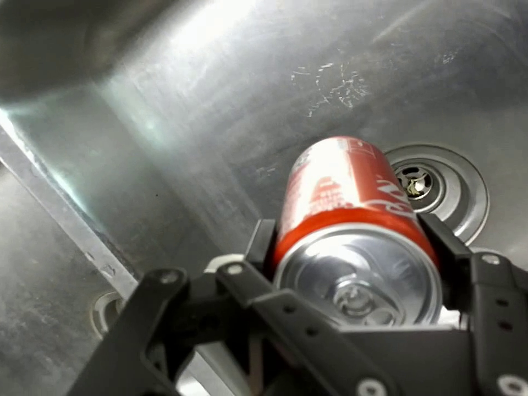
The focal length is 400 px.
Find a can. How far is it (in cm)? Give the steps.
Pixel: (353, 259)
Endpoints: (278, 229), (423, 232)
Size in pixels = √((423 − 278)² + (232 − 229)²) = 145 px
Real size ≈ 5.0 cm
Depth = focal length × real size ÷ size in pixels = 400 × 5.0 ÷ 145 = 13.8 cm
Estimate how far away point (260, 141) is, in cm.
36.0
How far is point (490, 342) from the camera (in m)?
0.079
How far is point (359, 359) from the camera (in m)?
0.075
